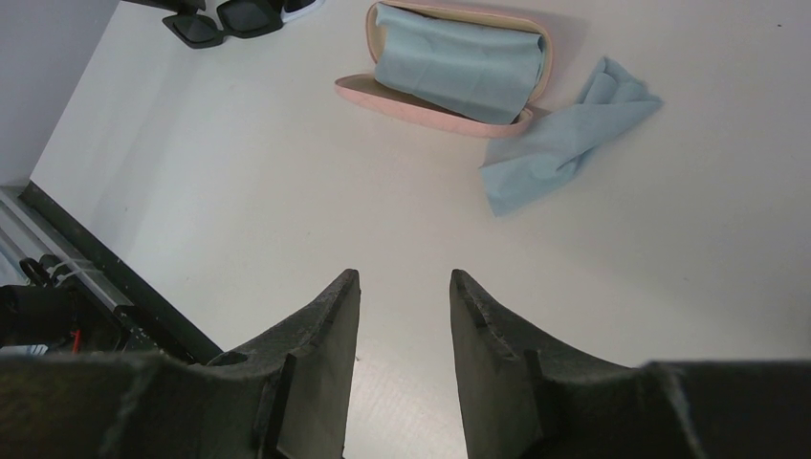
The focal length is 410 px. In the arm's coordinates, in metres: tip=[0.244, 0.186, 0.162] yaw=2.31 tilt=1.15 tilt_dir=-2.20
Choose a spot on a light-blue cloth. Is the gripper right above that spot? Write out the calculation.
Light-blue cloth: pixel (533, 162)
Going straight down, the gripper lands at: (497, 296)
Error right in the image ≈ 0.033 m
Error up in the image ≈ 0.088 m
Image right, in the arm's axes = (cos(yaw), sin(yaw)) = (cos(2.31), sin(2.31)) = (-0.674, 0.739)
Image up, in the arm's axes = (-sin(yaw), cos(yaw)) = (-0.739, -0.674)
Move = error right × image right + error up × image up = 0.033 × (-0.674, 0.739) + 0.088 × (-0.739, -0.674) = (-0.087, -0.035) m
Goal = tip + move = (0.244, 0.186) + (-0.087, -0.035) = (0.157, 0.151) m
Length of the move = √((-0.087)² + (-0.035)²) = 0.094 m
Lined up (within 0.02 m)? 0.094 ≥ 0.02, so no
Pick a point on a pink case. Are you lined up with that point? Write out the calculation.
Pink case: pixel (359, 88)
Going straight down, the gripper lands at: (497, 296)
Error right in the image ≈ -0.092 m
Error up in the image ≈ 0.162 m
Image right, in the arm's axes = (cos(yaw), sin(yaw)) = (cos(2.31), sin(2.31)) = (-0.674, 0.739)
Image up, in the arm's axes = (-sin(yaw), cos(yaw)) = (-0.739, -0.674)
Move = error right × image right + error up × image up = -0.092 × (-0.674, 0.739) + 0.162 × (-0.739, -0.674) = (-0.058, -0.177) m
Goal = tip + move = (0.244, 0.186) + (-0.058, -0.177) = (0.186, 0.009) m
Length of the move = √((-0.058)² + (-0.177)²) = 0.186 m
Lined up (within 0.02 m)? 0.186 ≥ 0.02, so no
